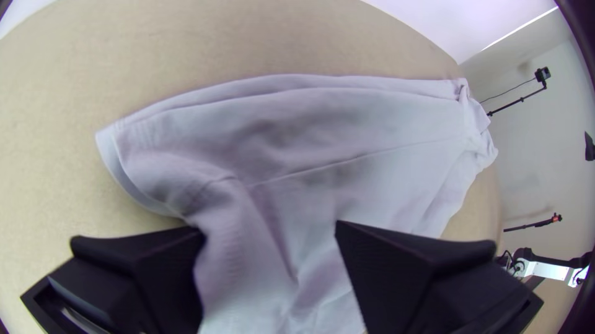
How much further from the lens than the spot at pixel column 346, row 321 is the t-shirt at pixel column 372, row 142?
Approximately 3.7 centimeters

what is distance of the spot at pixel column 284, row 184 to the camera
Approximately 12.1 centimeters

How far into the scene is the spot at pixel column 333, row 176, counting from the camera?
Approximately 13.5 centimeters

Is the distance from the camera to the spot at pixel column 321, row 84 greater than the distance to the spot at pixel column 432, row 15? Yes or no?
No

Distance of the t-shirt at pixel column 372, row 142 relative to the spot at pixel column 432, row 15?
Approximately 49.4 centimeters

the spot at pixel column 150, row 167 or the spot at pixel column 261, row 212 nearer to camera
The spot at pixel column 150, row 167

